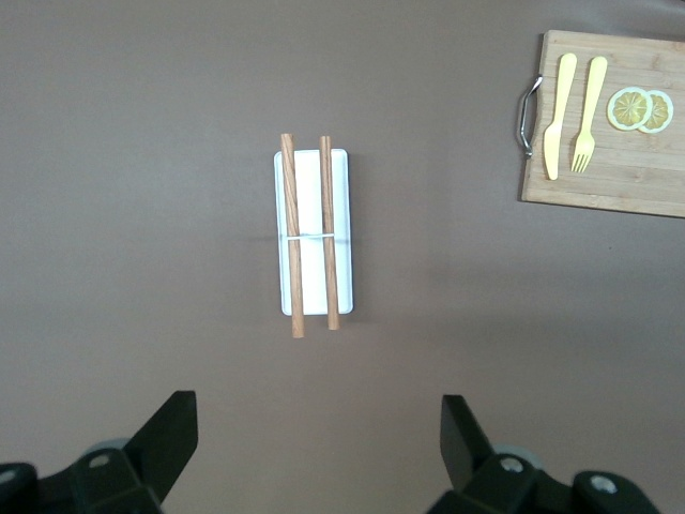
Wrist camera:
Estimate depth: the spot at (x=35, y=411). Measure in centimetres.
64

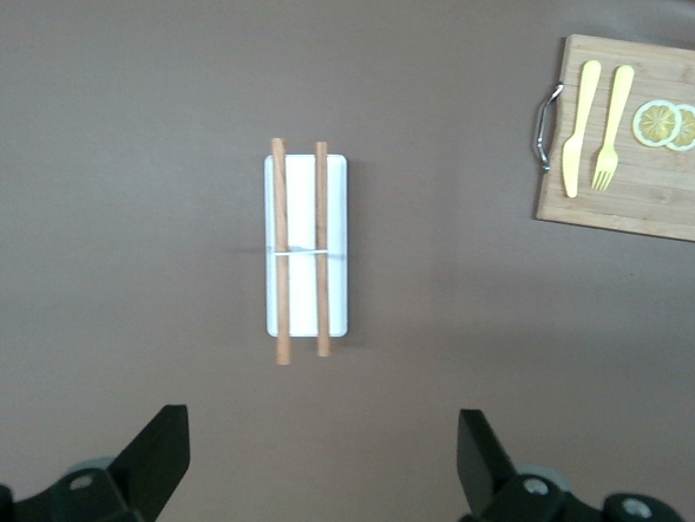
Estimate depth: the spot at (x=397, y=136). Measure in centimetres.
60

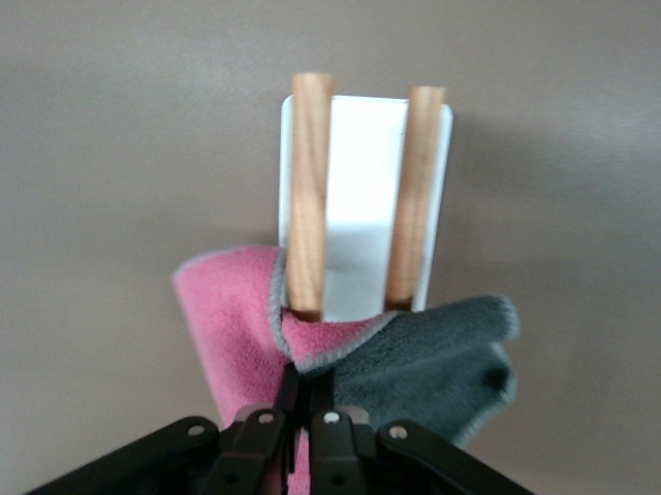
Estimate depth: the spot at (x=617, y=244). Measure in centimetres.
27

